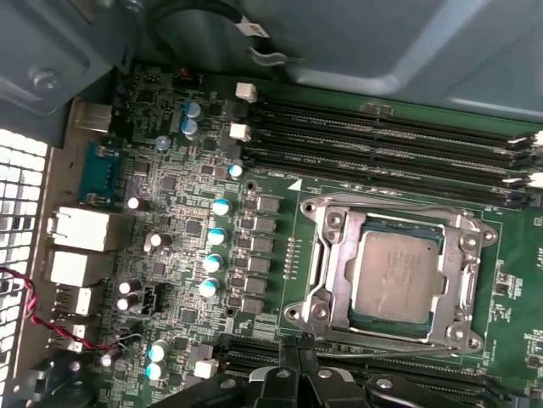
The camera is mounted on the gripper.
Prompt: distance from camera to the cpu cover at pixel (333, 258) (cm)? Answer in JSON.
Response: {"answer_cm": 16.9}

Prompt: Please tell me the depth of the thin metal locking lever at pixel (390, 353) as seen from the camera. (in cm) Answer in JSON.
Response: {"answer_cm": 17.1}

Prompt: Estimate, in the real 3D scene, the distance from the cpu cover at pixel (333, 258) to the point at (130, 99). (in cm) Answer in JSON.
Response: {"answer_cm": 13.6}

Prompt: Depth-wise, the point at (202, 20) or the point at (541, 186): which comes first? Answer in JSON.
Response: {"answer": "point at (202, 20)"}

